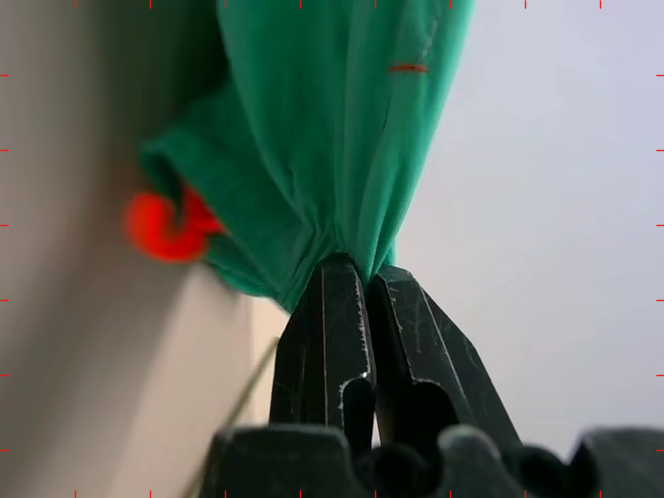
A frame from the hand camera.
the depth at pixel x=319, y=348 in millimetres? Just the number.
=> 63
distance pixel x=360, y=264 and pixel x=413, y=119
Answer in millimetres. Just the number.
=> 29
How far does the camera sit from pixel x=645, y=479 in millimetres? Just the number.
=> 46
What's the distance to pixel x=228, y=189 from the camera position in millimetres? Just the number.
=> 124
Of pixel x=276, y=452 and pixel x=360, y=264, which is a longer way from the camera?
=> pixel x=360, y=264
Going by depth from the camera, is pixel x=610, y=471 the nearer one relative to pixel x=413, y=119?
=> yes
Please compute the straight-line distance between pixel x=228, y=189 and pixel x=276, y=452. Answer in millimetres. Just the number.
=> 91
